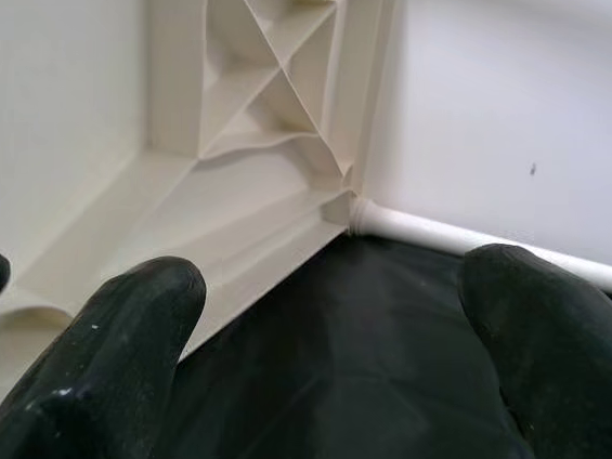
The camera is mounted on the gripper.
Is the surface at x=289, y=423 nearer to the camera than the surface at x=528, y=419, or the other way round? The surface at x=528, y=419.
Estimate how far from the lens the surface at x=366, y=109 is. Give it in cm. 50.4 centimeters.
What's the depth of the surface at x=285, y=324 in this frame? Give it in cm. 37.3 centimeters.
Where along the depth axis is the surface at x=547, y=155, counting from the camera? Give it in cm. 49.9 centimeters.
